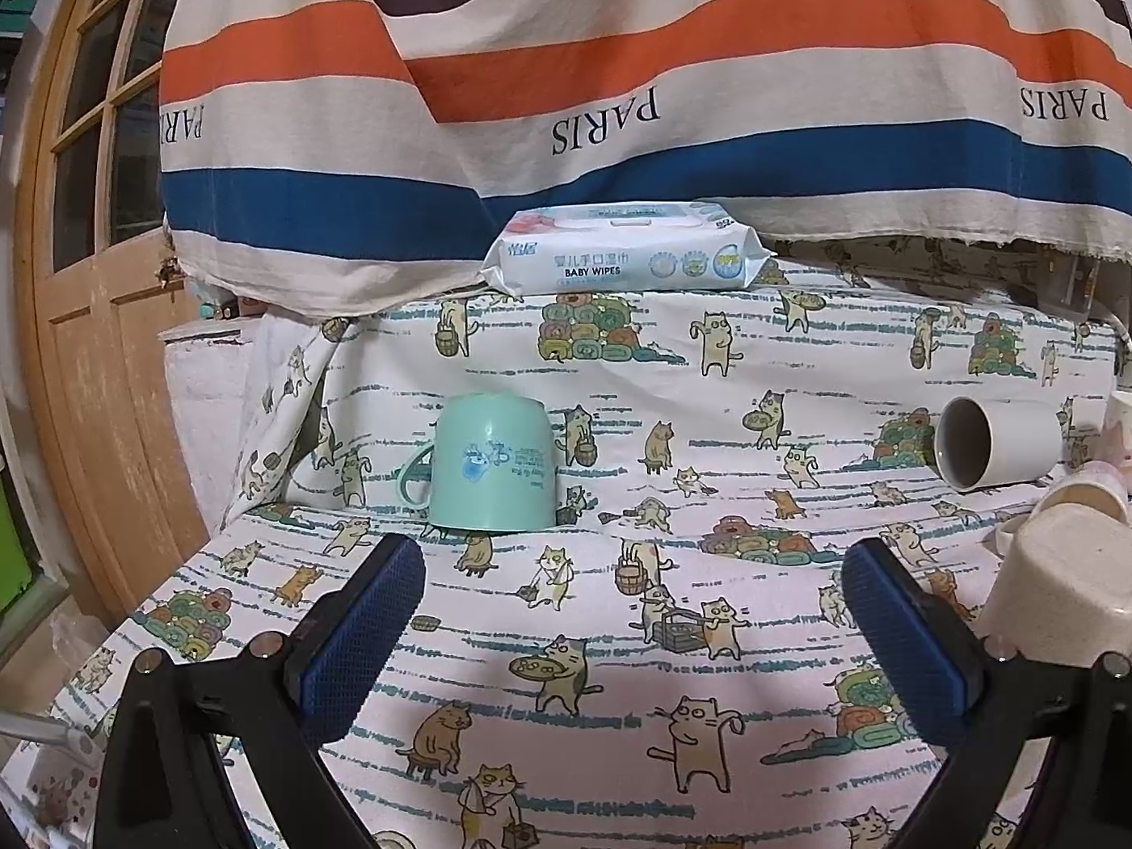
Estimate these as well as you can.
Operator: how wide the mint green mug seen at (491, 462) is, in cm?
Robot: 8.7
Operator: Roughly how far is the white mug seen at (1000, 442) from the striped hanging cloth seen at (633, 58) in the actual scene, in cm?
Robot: 46.4
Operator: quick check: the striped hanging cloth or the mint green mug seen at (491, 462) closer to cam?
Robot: mint green mug
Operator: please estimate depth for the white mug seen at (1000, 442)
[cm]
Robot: 32.0
